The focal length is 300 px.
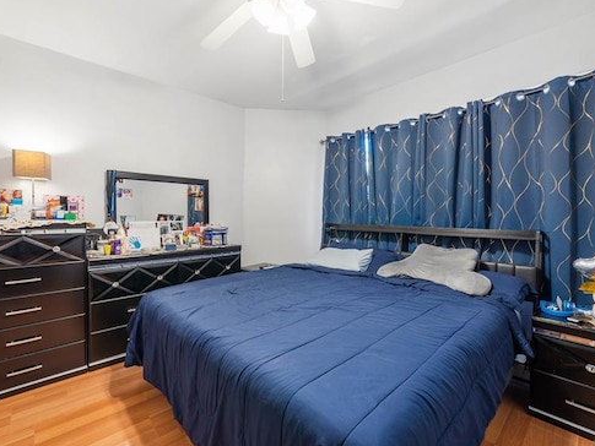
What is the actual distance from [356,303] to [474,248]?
4.60 feet

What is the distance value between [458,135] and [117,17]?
2.84 metres

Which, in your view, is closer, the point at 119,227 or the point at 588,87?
the point at 588,87

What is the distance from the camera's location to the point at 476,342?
1469 mm

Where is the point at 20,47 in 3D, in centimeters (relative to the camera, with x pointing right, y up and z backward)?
(-230, 146, -234)

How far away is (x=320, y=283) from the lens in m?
2.43

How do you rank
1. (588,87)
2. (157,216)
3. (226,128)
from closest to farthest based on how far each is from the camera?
(588,87) < (157,216) < (226,128)

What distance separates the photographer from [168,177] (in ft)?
10.9

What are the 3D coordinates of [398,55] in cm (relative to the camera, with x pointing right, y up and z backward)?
(85, 144, -264)

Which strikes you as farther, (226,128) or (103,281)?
(226,128)

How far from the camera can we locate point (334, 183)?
12.5ft

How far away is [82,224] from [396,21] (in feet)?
9.09

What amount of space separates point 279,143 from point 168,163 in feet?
4.75

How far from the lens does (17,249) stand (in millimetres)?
1989

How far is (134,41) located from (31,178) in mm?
1368

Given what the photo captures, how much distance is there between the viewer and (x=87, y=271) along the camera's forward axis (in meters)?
2.32

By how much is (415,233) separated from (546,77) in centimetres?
151

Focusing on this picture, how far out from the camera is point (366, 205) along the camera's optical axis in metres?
3.48

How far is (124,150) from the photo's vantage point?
2.98m

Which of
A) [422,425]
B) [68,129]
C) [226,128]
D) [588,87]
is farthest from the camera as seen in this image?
[226,128]

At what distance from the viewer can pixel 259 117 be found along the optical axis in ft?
13.2

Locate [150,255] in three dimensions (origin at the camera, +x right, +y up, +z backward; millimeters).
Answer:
(-1354, -294, -2701)
